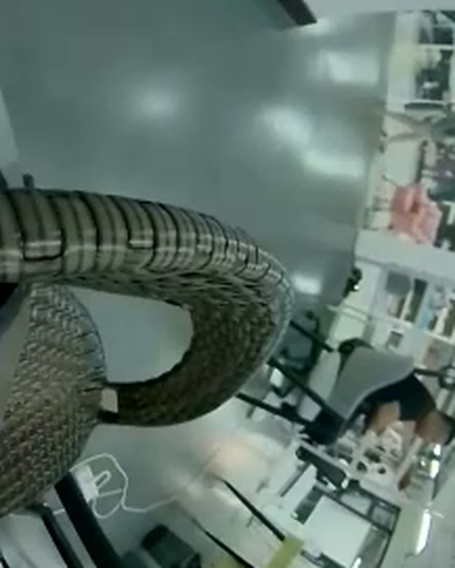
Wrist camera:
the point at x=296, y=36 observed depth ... 1.20 m
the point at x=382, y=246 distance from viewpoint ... 2.65 m
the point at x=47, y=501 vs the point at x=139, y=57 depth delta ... 0.27 m
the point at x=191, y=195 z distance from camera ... 1.03 m
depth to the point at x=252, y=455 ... 2.57 m
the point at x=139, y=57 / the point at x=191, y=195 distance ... 0.47 m
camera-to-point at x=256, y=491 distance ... 3.25 m
